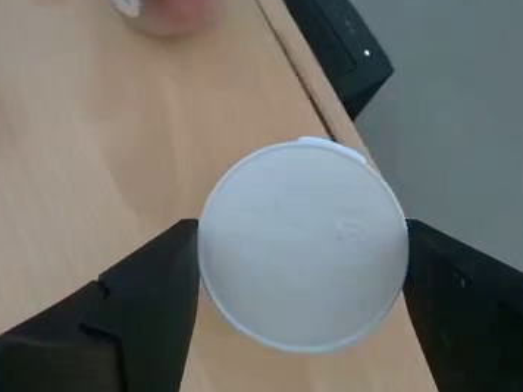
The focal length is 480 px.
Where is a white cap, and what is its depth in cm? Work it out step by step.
Position in the image: (303, 245)
Endpoints: (303, 138), (303, 351)
Size in the image = 351 − 138 = 213 px
Actual size ≈ 4.5 cm
Distance from the camera = focal length × actual size ÷ size in the image = 480 × 4.5 ÷ 213 = 10.1 cm
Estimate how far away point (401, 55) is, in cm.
120.8
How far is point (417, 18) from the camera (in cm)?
123.0
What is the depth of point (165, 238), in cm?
9.4
